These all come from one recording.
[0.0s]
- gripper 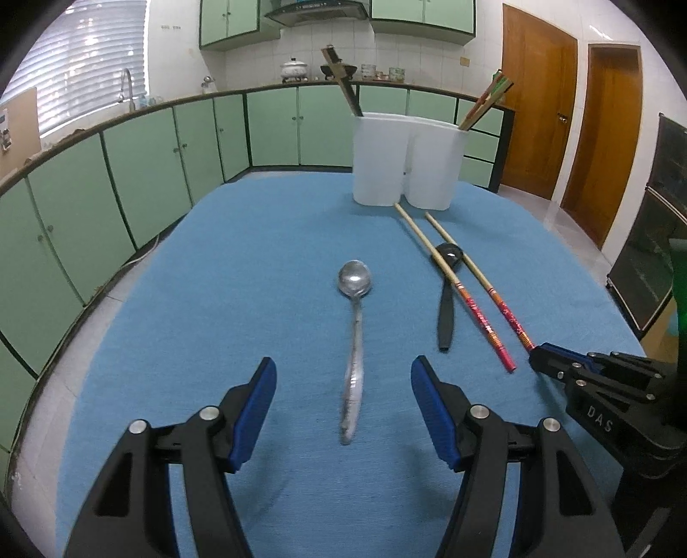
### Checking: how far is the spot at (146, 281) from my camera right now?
Approximately 8.8 inches.

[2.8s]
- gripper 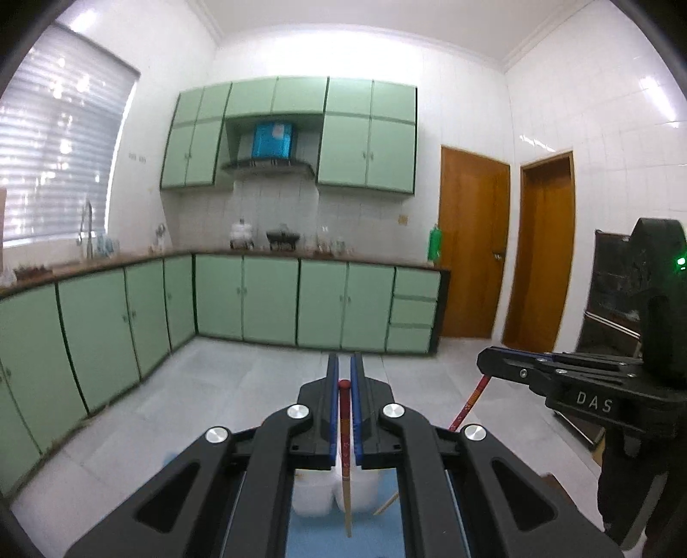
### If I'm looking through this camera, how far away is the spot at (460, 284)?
That's 102.0 inches.

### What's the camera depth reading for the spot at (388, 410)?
I'd estimate 3.1 inches.

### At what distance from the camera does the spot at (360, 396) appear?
3.6 inches from the camera.

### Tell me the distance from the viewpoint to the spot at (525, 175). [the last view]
The camera is 86.2 inches from the spot at (525, 175).

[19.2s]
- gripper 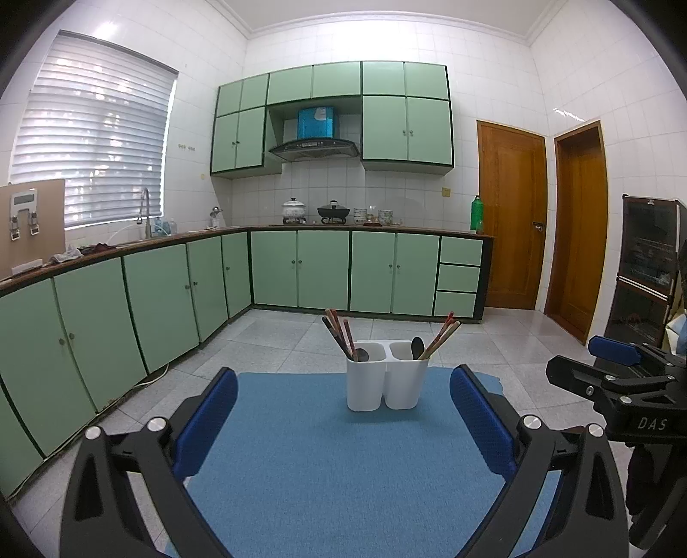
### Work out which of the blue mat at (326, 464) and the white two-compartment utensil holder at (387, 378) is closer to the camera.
The blue mat, it seems.

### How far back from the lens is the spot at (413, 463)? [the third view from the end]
Roughly 4.7 inches.

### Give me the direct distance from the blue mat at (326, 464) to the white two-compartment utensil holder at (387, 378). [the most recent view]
It comes to 7.4 inches.

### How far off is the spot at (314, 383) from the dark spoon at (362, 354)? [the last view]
My estimate is 7.3 inches.

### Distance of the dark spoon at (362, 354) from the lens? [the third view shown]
Roughly 17.3 inches.

